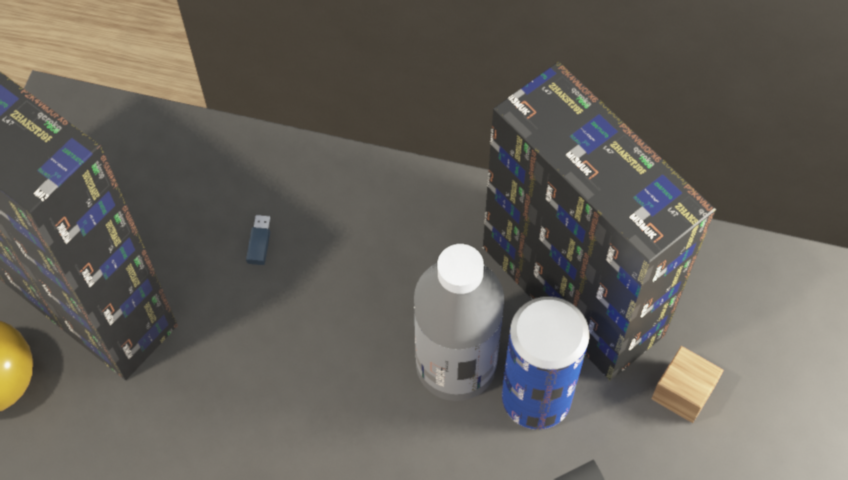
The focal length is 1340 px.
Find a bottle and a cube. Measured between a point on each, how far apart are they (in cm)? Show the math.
Bottle: at (457, 324), depth ≈ 90.9 cm
Cube: at (686, 384), depth ≈ 99.2 cm
Difference in the image plane ≈ 17.9 cm
Depth difference = 99.2 − 90.9 = 8.3 cm
Distance = √(difference in the image plane² + depth difference²) = √(17.9² + 8.3²) = 19.7 cm
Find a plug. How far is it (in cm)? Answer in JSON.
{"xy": [259, 241], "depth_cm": 107.8}
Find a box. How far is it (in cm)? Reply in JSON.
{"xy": [590, 215], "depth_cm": 87.4}
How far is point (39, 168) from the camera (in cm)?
80.0
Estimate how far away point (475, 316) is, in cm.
90.8
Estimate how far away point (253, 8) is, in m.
1.50
